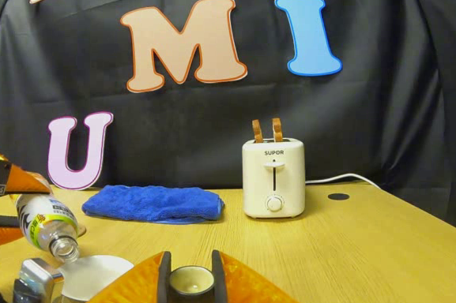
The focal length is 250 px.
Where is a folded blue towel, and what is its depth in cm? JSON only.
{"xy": [153, 203], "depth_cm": 58.2}
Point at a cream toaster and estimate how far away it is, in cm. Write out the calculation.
Location: (273, 177)
Edges: (242, 169), (305, 167)
Span in the image = sqrt((305 - 242)^2 + (169 - 167)^2) = 63 px
Real span: about 12.7 cm
Depth = focal length * real span / span in the image = 250 * 12.7 / 63 = 50.4 cm
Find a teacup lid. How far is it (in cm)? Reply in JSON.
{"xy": [191, 284], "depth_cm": 11.7}
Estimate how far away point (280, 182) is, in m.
0.464
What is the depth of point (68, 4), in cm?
91.2
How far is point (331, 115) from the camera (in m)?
0.646
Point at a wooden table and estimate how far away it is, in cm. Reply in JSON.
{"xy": [381, 264], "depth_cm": 22.5}
